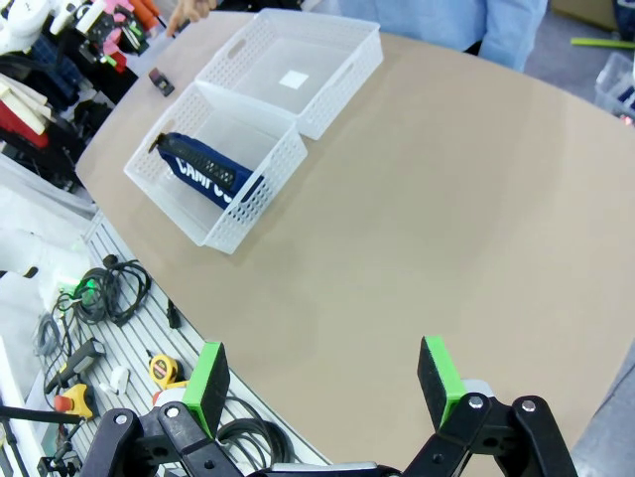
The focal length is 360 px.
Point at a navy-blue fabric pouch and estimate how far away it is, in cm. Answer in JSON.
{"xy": [208, 171], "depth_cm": 48.9}
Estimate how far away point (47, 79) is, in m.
1.312
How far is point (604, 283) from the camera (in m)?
0.324
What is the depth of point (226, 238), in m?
0.492
